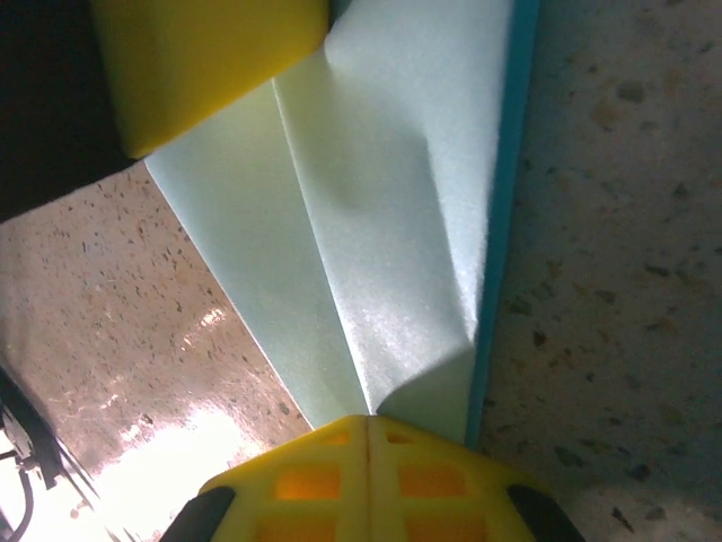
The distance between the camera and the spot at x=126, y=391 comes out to 186mm.
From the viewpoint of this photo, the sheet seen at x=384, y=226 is 75mm away.
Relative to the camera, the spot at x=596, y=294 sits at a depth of 60mm.
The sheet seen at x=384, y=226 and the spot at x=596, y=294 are 34mm apart.
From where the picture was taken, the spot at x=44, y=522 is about 446mm away.
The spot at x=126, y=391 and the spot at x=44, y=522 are 399mm apart.
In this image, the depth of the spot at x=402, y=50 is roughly 62mm.
